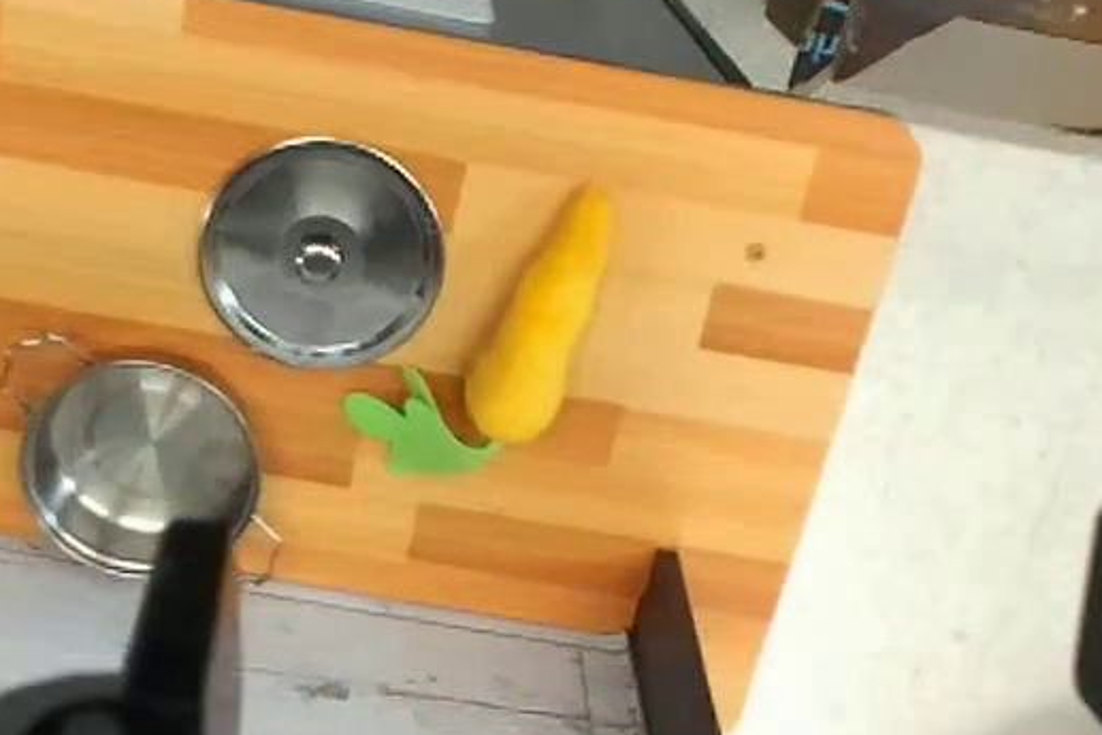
Query: What's the actual width across the metal lid at (x=322, y=229)?
Result: 0.097 m.
